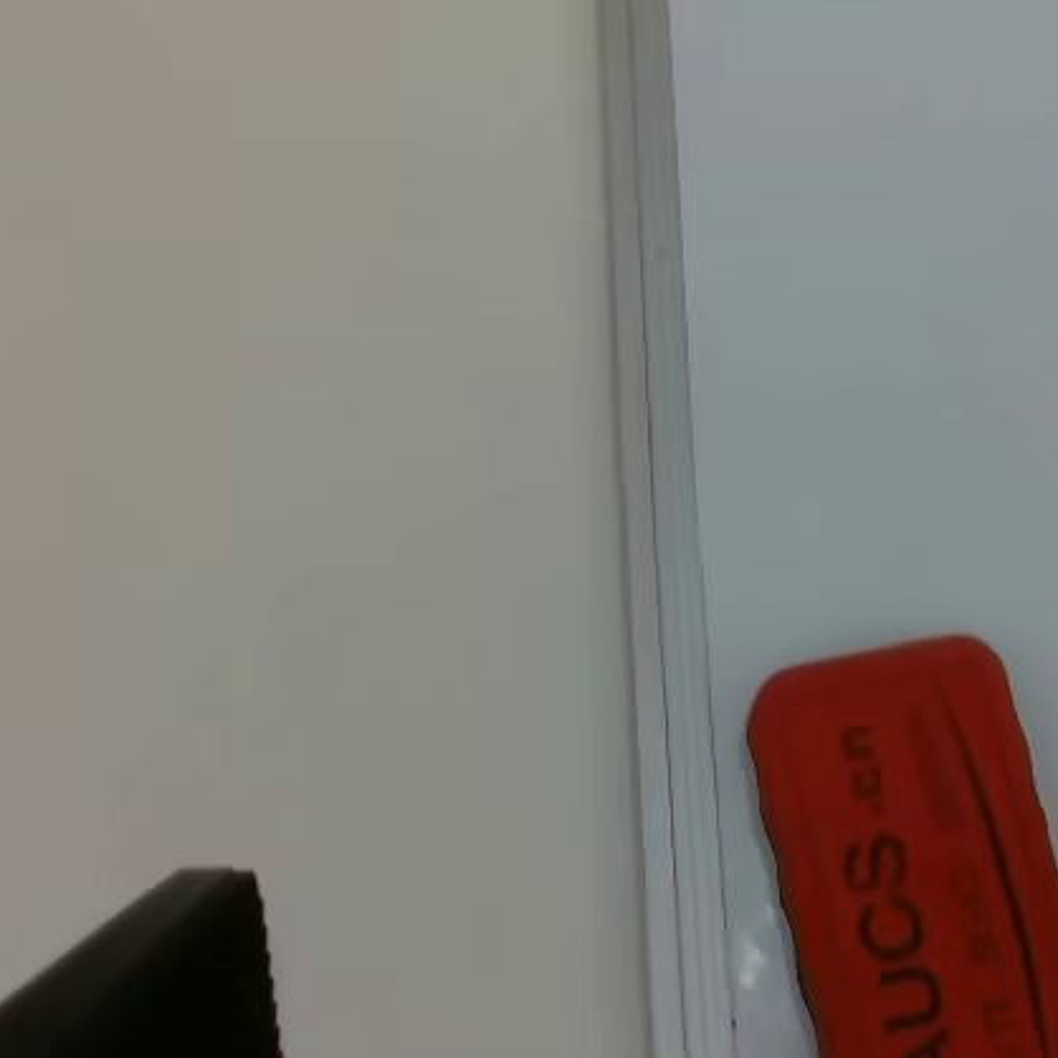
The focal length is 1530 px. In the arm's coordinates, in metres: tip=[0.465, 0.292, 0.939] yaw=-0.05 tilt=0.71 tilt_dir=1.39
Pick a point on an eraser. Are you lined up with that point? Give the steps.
Eraser: at (922, 892)
Where the gripper would land, going straight down: (637, 976)
Gap right in the picture: about 0.055 m
Gap up in the picture: about 0.015 m
Picture right, in the arm's axes = (cos(yaw), sin(yaw)) = (cos(-0.05), sin(-0.05)) = (0.999, -0.050)
Picture up, in the arm's axes = (-sin(yaw), cos(yaw)) = (0.050, 0.999)
Move = gap right * picture right + gap up * picture up = 0.055 * (0.999, -0.050) + 0.015 * (0.050, 0.999) = (0.056, 0.012) m
Target = tip + move = (0.465, 0.292) + (0.056, 0.012) = (0.521, 0.304) m
Length of the move = sqrt(0.056^2 + 0.012^2) = 0.057 m
Lined up (within 0.02 m)? 0.057 >= 0.02, so no
